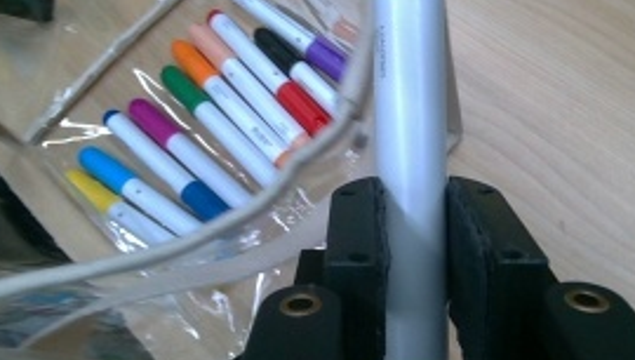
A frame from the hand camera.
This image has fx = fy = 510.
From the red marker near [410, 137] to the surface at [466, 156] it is 0.234 m.
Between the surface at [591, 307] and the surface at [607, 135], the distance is 0.279 m.
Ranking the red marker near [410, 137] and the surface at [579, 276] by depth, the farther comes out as the surface at [579, 276].
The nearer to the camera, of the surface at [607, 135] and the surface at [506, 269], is the surface at [506, 269].
